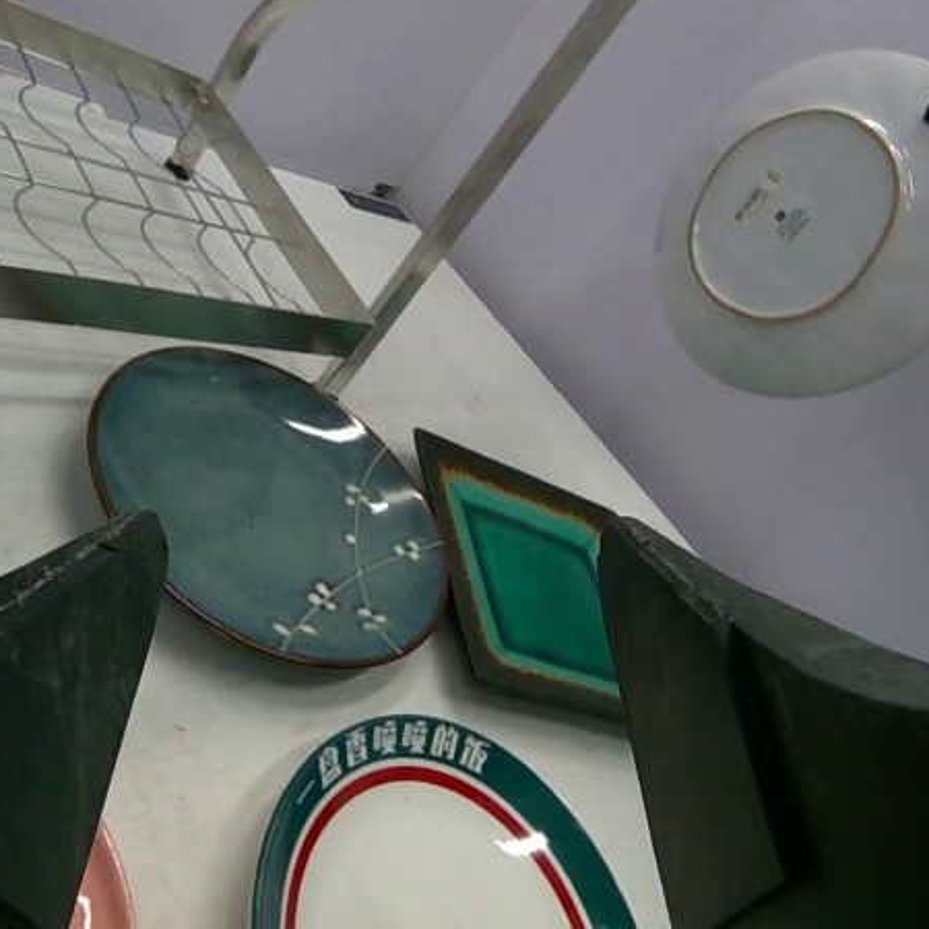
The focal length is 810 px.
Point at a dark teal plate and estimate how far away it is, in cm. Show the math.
Pixel: (304, 548)
Edges: (126, 365), (409, 649)
Size in pixels = sqrt((409 - 126)^2 + (649 - 365)^2) = 401 px
True size: about 20.5 cm
Distance from the camera = focal length * true size / size in pixels = 810 * 20.5 / 401 = 41.4 cm
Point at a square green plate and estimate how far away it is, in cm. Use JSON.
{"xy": [519, 537], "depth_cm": 57.2}
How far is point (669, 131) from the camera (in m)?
0.821
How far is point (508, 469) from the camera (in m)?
0.609
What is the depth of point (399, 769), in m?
0.363
